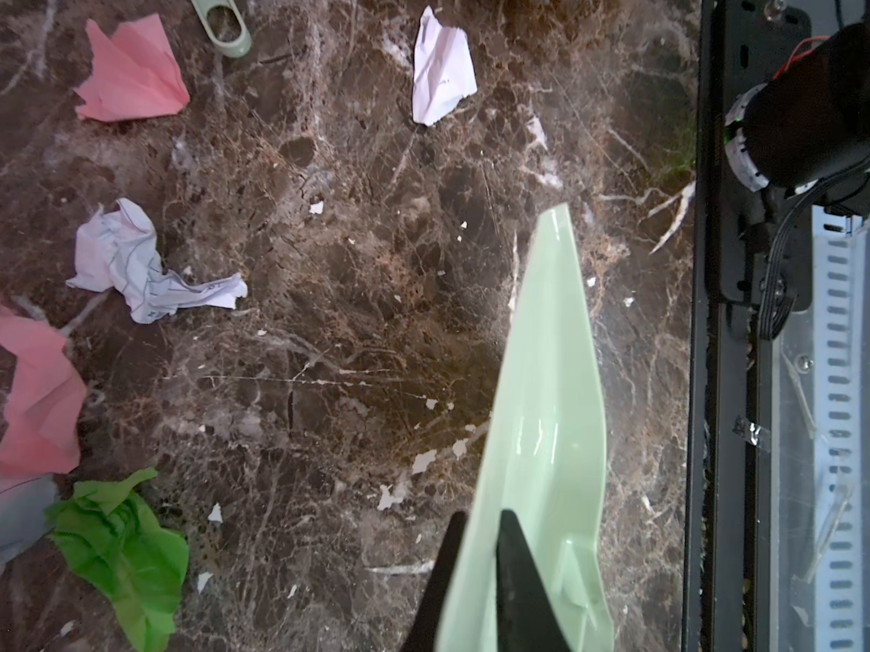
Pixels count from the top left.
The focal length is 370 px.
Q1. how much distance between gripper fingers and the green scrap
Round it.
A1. 17 centimetres, roughly.

